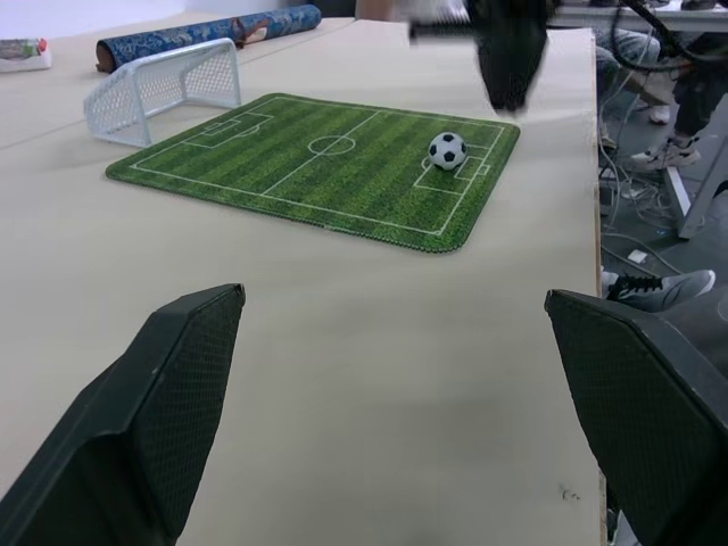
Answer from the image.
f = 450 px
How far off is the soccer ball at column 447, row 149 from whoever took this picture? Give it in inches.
10.8 inches
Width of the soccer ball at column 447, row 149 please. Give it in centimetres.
2.2 centimetres
